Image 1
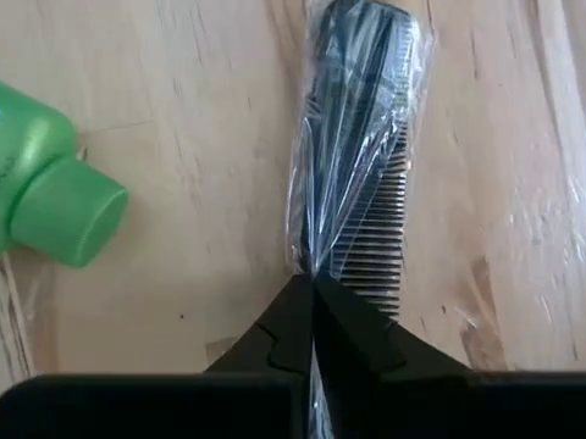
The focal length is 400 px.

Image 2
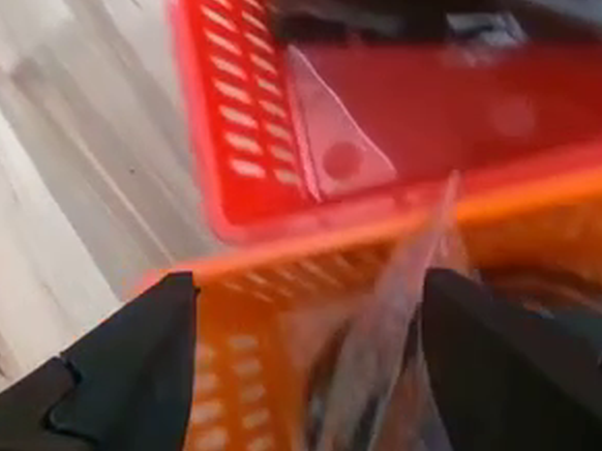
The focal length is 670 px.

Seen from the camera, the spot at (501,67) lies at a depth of 19.5 centimeters.
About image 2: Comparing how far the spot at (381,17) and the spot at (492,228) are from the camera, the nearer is the spot at (492,228).
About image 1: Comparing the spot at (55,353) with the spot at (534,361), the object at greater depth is the spot at (534,361).
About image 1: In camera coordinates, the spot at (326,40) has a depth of 10.9 centimeters.
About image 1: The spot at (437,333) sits 11.9 centimeters from the camera.
